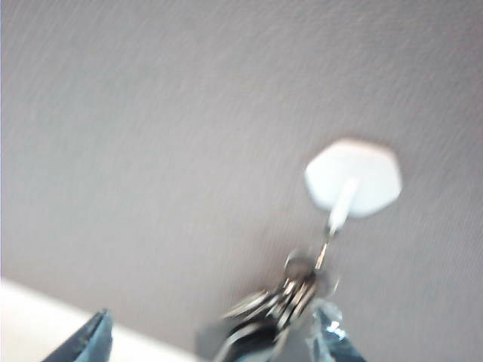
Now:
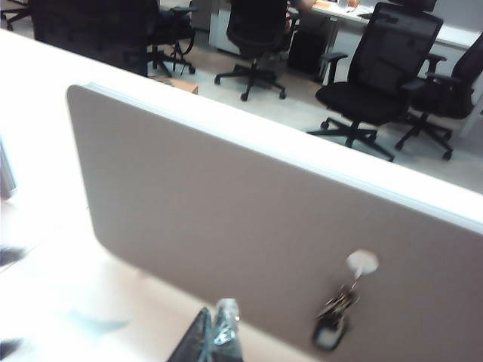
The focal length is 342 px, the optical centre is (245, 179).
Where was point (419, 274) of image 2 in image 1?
out of view
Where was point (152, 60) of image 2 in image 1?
out of view
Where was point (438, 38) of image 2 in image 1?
out of view
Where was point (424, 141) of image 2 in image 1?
hidden
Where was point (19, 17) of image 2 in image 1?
out of view
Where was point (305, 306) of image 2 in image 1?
[214, 303]
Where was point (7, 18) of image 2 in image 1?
out of view
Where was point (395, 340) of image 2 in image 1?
out of view
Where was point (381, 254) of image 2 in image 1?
[419, 143]
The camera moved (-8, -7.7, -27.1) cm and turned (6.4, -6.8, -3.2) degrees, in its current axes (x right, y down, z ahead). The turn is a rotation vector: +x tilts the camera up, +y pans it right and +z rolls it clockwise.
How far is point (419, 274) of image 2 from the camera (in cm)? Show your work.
Same point in image 1: out of view, so can't triangulate
Depth: about 36.2 cm
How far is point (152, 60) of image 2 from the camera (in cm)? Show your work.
Same point in image 1: out of view, so can't triangulate
Depth: about 312.5 cm
